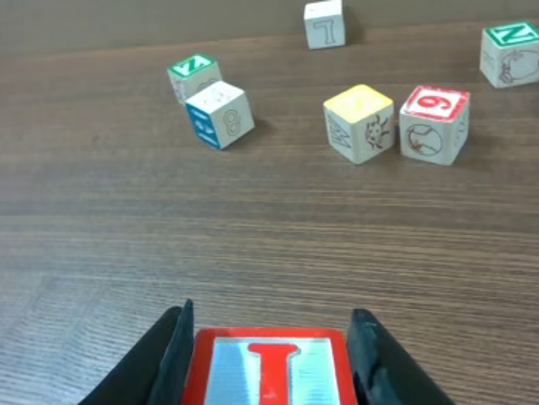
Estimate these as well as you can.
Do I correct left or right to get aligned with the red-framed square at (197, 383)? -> Left.
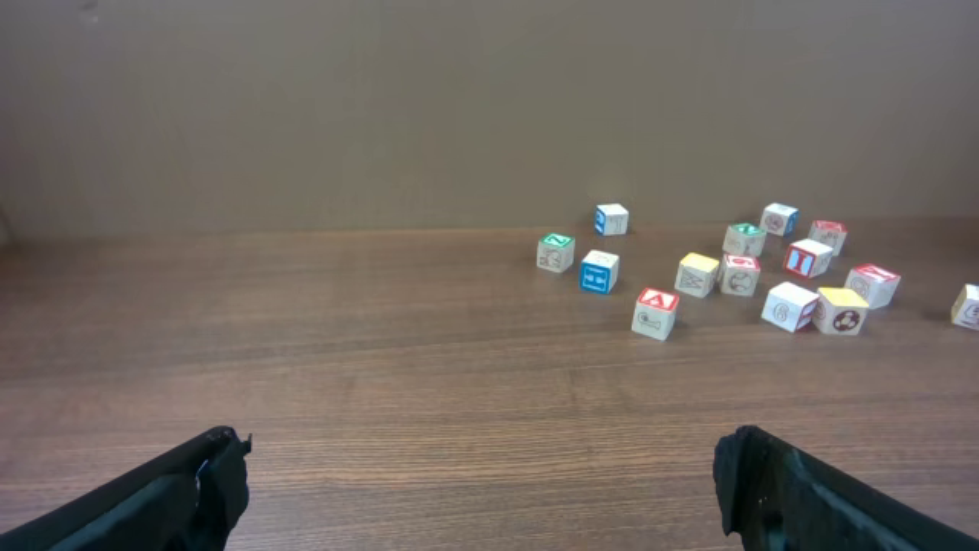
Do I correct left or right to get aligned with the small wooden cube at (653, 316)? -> Right.
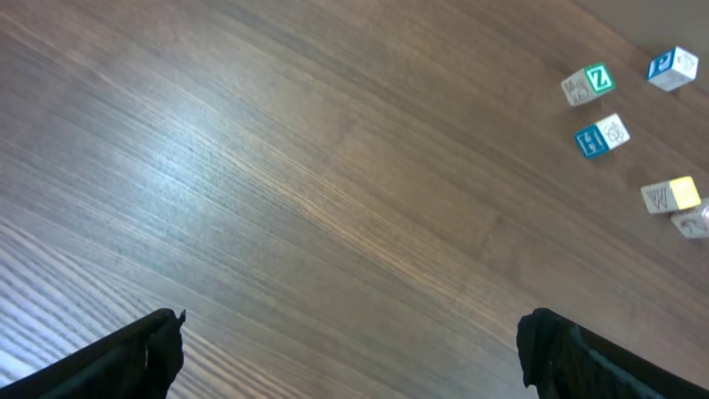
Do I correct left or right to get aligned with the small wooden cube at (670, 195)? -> Right.
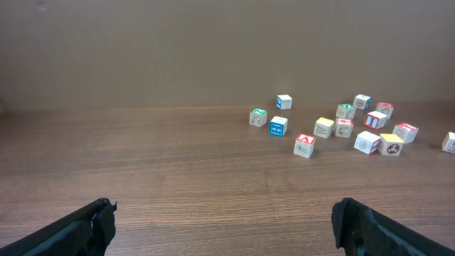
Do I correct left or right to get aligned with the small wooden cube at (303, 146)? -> Right.
